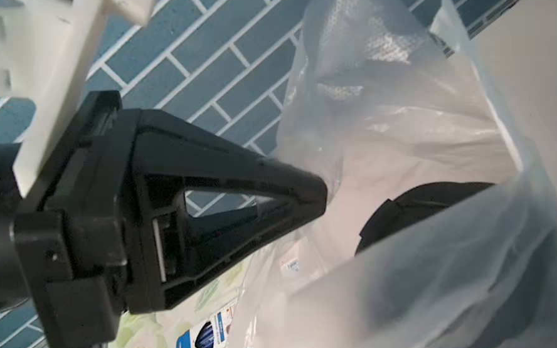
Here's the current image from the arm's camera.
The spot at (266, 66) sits 53.4 cm from the camera.
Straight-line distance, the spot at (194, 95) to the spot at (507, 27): 37.7 cm.
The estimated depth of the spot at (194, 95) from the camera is 52.8 cm.
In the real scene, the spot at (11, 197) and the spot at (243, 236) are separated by 6.8 cm, point to point.
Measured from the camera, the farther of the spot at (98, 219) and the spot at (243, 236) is the spot at (243, 236).
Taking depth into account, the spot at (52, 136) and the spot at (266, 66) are 44.6 cm apart.
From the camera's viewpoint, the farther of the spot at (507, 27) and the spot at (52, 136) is the spot at (507, 27).
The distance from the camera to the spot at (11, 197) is 11.4 cm.
